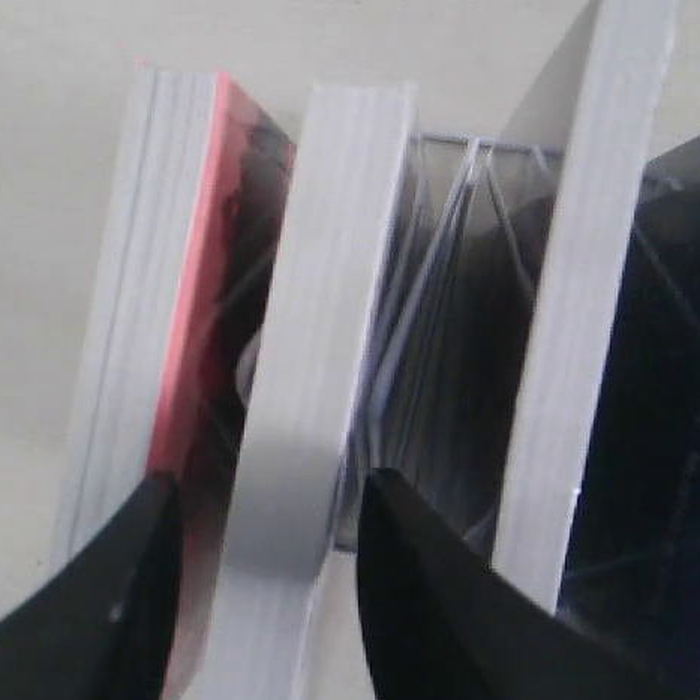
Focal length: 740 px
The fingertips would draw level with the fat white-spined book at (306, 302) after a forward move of 0.014 meters.
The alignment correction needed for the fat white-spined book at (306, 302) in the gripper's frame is 0.006 meters to the right and 0.034 meters up.
